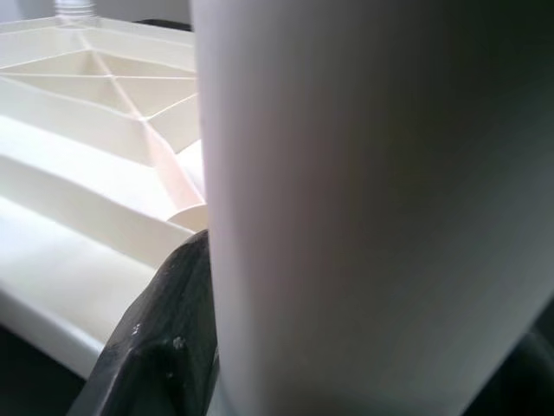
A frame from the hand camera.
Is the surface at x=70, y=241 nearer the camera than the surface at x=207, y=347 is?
No
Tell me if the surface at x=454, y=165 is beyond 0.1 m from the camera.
No
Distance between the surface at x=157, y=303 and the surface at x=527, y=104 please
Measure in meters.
I'd say 0.065 m.
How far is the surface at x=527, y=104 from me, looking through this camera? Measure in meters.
I'd say 0.047 m.
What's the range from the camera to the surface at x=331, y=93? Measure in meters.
That's 0.047 m.
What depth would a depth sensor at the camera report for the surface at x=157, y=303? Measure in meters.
It's 0.062 m away.
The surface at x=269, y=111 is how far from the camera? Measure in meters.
Its depth is about 0.050 m.
